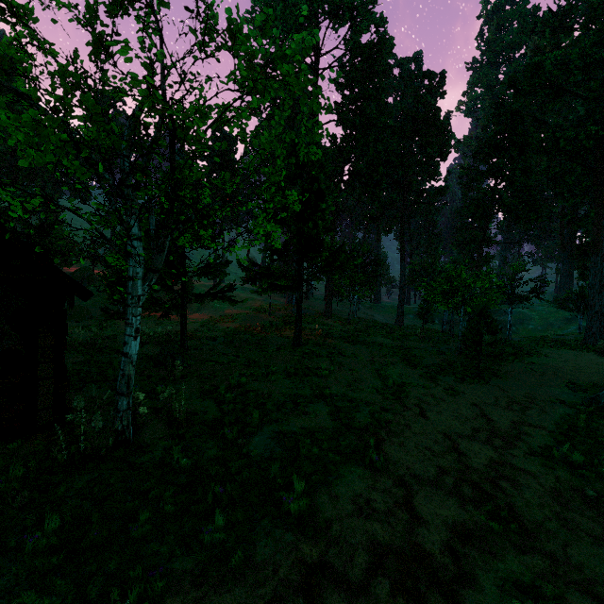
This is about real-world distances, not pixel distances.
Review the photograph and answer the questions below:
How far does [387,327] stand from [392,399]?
806 inches

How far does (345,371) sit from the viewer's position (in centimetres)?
1392

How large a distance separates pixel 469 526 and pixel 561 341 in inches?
915

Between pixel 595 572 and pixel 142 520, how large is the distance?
24.5 feet

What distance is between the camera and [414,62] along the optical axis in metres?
50.1

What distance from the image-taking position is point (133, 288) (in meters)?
6.85

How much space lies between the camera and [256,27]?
32.3 metres

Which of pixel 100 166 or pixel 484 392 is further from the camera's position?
pixel 484 392

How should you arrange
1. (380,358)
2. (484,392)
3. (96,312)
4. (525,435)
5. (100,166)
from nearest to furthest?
1. (100,166)
2. (525,435)
3. (484,392)
4. (380,358)
5. (96,312)

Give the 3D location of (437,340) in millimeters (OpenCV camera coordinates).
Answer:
(9880, 2788, 22031)

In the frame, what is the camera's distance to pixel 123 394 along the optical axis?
6.98m

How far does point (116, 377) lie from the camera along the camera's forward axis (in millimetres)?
11500

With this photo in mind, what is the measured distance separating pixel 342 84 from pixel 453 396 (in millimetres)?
33705

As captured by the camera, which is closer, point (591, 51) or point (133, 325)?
point (133, 325)

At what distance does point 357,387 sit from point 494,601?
784cm

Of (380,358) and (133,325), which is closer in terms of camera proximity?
(133,325)

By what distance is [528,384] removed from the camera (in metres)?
13.5

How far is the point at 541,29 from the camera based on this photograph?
48.4m

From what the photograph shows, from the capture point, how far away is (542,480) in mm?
6973

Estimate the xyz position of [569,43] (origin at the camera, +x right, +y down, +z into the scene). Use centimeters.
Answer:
(3826, -3691, 4319)

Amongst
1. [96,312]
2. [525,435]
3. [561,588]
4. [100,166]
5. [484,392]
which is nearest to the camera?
[100,166]

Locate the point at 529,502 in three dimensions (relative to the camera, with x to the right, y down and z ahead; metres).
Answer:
(4.70, 4.13, 6.22)

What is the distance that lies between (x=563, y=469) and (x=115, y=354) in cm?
1866
